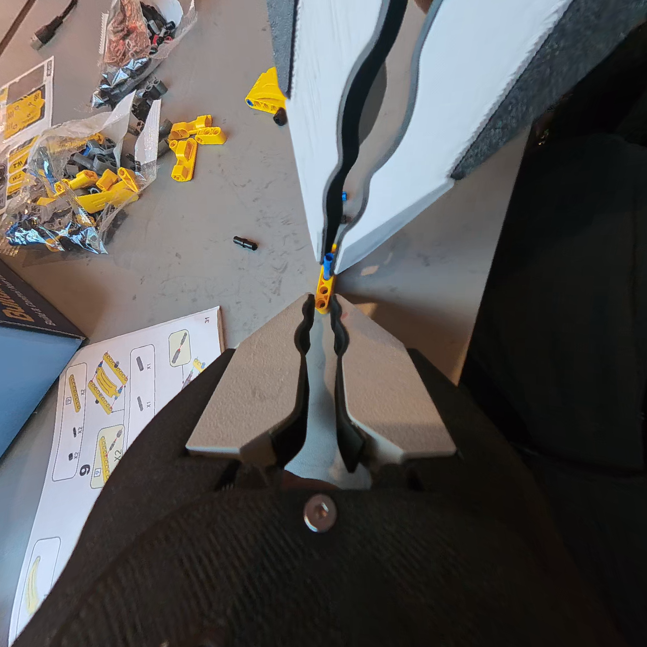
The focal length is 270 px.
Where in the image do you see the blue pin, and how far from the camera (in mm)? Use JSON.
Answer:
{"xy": [327, 262], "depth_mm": 130}

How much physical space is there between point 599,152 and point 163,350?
1.155 feet

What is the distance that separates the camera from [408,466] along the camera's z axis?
0.062m

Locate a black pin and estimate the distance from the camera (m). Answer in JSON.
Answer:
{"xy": [245, 242], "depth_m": 0.173}

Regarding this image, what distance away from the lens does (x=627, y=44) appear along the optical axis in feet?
1.384

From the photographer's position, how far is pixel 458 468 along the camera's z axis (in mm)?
61

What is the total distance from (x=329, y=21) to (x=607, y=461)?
0.281 m

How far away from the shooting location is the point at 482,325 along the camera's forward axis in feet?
0.814

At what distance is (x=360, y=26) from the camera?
0.071 metres

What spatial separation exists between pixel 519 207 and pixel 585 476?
0.209m

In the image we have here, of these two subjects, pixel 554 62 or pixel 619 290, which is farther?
pixel 619 290

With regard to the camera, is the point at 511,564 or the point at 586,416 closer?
the point at 511,564

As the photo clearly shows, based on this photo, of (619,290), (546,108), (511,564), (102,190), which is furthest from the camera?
(102,190)

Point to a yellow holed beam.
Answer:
(324, 290)

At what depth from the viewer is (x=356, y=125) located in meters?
0.097

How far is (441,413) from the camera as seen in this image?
73 mm

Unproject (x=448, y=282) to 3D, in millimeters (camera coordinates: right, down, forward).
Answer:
(65, -22, 142)

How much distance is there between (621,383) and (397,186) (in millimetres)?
216

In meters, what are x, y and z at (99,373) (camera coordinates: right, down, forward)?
(-0.148, 0.033, 0.180)

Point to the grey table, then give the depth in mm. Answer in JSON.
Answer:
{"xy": [210, 266], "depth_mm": 182}

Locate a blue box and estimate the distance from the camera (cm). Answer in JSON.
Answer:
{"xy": [21, 350], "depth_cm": 16.1}

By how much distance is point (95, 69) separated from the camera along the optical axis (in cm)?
27.2

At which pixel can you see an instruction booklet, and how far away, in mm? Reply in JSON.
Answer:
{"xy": [105, 402], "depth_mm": 174}
